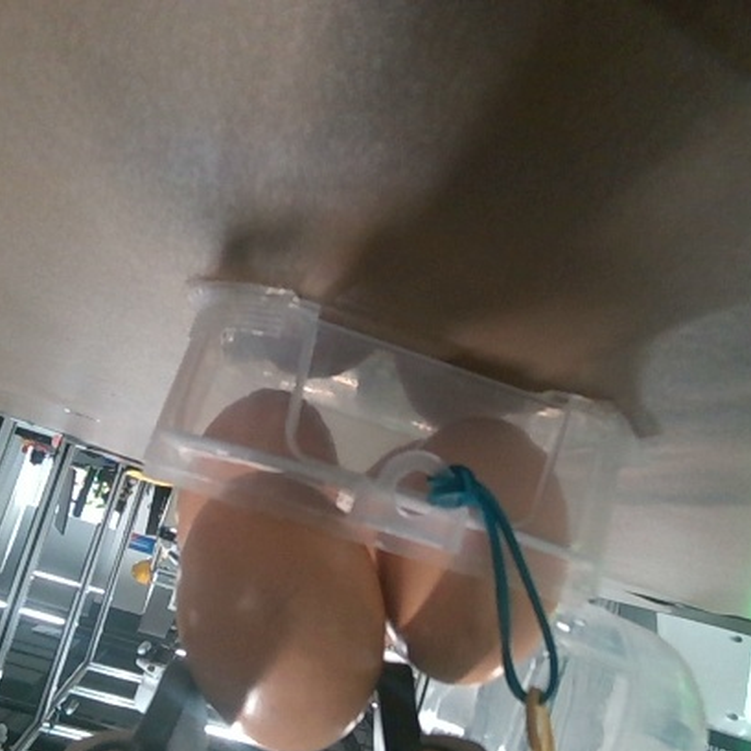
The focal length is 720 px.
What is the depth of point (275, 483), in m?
0.13
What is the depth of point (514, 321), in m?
0.12
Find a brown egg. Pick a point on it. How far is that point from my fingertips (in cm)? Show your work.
Where the fingertips would meet: pixel (294, 704), depth ≈ 16.4 cm
Brown egg: pixel (282, 617), depth ≈ 13.7 cm
Forward = object depth − fingertip depth = 13.7 − 16.4 = -2.7 cm
Right of the fingertips ≈ 0.0 cm
Down from the fingertips ≈ -2.7 cm
Total distance = √(forward² + right² + down²) = √((-2.7)² + 0.0² + (-2.7)²) = 3.8 cm
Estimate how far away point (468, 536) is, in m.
0.13
